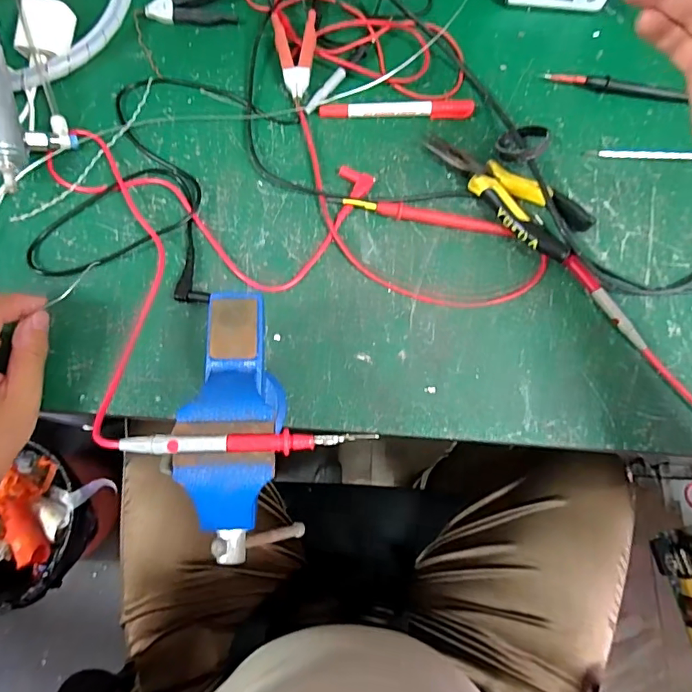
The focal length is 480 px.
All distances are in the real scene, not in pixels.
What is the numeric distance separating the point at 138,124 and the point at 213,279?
0.552ft

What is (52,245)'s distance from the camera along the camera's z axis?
365mm

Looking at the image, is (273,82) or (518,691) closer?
(273,82)

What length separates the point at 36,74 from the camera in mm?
386

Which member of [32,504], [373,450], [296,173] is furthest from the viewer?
[373,450]

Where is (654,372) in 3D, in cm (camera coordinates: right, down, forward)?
(23.3, 1.7, 38.5)

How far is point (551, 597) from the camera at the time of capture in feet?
1.72

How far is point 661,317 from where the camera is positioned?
399mm

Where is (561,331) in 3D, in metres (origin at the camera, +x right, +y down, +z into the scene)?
(0.166, -0.014, 0.386)

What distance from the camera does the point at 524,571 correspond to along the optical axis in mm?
534

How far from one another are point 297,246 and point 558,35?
13.79 inches

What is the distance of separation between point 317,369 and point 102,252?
19.9 cm

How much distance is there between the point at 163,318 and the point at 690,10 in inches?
15.47

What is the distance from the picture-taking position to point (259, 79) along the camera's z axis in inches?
16.79

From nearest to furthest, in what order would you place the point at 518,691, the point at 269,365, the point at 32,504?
the point at 269,365
the point at 518,691
the point at 32,504

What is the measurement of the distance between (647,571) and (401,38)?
1148 mm

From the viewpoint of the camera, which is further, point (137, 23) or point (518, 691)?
point (518, 691)

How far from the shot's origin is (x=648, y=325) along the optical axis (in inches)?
15.60

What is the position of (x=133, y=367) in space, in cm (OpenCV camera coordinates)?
(-15.9, 1.4, 34.8)

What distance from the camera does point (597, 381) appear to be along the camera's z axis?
0.38m

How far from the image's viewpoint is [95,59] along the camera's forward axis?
1.358 ft

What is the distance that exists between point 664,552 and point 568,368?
0.75m

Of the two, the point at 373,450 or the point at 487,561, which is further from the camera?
the point at 373,450
